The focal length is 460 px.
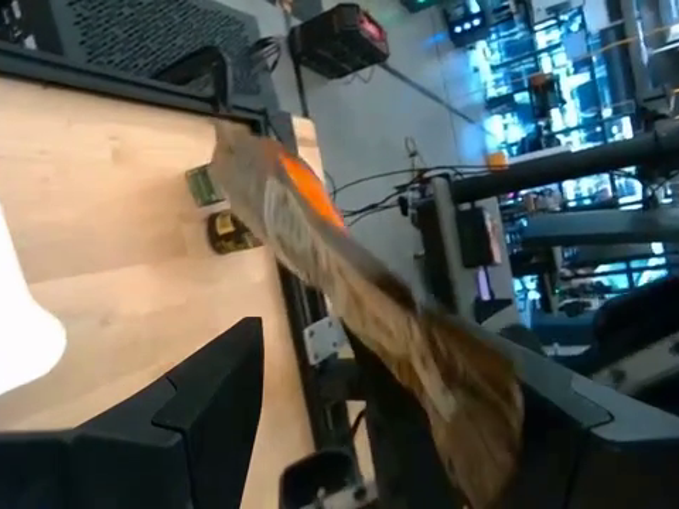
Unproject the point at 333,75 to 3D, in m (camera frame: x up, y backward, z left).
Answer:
(1.081, -2.782, 0.044)

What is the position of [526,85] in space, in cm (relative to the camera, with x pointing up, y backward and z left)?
(166.3, -466.6, -183.3)

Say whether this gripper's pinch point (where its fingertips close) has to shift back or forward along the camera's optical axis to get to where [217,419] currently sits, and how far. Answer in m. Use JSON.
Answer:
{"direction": "back", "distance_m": 0.042}

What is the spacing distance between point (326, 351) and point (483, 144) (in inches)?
184.04

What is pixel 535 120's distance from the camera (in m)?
4.670

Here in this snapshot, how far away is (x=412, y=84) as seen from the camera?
403.3cm

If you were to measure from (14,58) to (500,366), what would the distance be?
1.325 ft

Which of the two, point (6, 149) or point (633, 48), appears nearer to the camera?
point (6, 149)

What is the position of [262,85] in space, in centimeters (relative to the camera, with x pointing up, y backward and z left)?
(41.9, -112.8, 19.3)

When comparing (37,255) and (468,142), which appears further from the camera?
(468,142)

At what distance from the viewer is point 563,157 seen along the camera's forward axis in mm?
888

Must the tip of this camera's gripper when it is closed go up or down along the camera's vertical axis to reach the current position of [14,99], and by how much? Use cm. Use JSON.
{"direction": "up", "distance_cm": 14.0}

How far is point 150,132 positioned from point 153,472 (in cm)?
46.3

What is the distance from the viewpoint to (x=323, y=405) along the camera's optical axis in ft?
2.042

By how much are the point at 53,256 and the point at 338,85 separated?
9.031 ft

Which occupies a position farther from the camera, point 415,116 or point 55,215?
point 415,116

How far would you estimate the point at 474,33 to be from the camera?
477.7cm

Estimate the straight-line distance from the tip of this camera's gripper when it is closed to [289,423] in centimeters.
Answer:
51.6

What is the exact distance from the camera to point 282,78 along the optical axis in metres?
2.290

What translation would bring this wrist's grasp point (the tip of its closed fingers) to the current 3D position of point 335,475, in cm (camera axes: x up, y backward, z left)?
(-8.0, -9.6, 0.3)

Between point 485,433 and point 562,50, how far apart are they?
529.0cm

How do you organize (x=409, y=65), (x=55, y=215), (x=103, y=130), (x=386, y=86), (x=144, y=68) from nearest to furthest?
(x=55, y=215), (x=103, y=130), (x=144, y=68), (x=386, y=86), (x=409, y=65)

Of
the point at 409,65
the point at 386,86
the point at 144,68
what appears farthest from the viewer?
the point at 409,65

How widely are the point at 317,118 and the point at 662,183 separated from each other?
1.940 metres

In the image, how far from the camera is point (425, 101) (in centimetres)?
448.0

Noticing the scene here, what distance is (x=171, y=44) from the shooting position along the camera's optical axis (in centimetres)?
87.7

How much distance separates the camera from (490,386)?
77 millimetres
